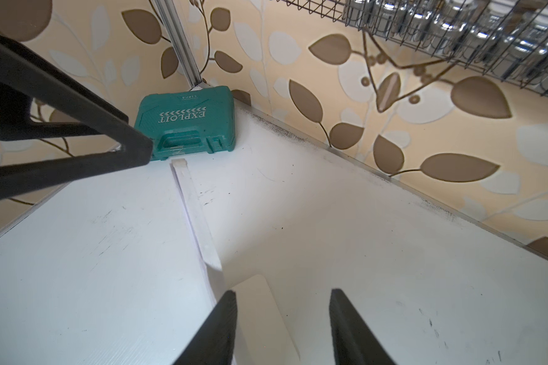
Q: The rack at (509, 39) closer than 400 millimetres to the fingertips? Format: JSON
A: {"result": true}
